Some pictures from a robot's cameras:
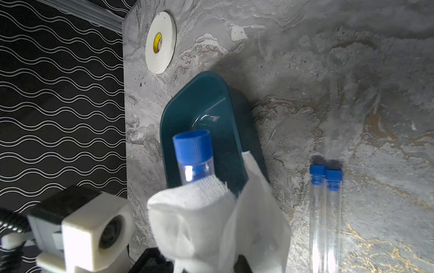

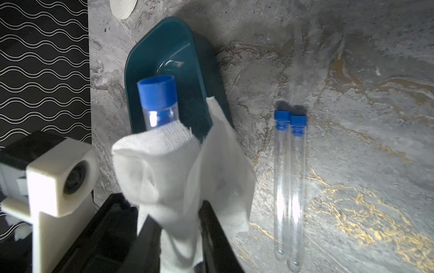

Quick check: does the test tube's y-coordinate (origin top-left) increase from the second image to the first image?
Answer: yes
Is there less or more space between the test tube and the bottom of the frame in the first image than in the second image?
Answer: less
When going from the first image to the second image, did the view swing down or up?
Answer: down
